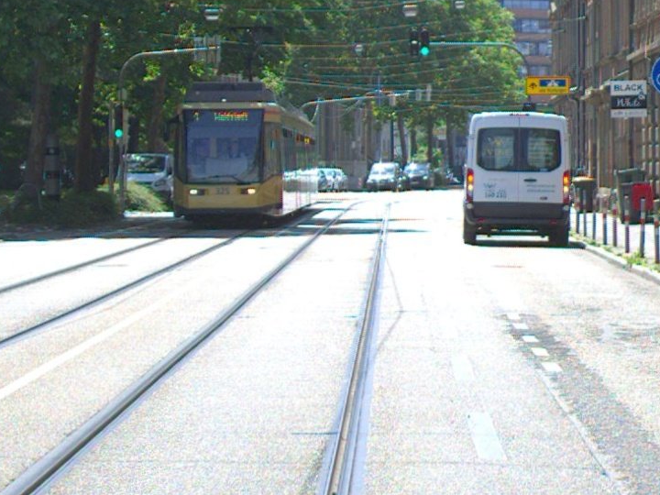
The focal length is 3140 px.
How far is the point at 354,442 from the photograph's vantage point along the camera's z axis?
17.4 meters

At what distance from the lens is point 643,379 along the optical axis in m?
22.7

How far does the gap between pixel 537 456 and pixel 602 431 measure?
1.72 meters

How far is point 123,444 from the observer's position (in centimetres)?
1734

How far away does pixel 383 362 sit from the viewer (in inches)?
964

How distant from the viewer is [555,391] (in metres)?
21.3

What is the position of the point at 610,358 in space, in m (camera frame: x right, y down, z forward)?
(2.23, 0.88, 24.91)

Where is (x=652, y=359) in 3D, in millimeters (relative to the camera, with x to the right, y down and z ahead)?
(2569, 891, 24998)

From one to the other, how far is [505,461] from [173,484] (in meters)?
2.01

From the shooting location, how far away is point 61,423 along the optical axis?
18.3 meters

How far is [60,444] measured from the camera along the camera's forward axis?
1709 cm

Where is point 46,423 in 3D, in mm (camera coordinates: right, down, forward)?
(-1643, 1012, 18293)

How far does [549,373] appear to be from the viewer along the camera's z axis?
23.3 meters

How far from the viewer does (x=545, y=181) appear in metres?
59.2
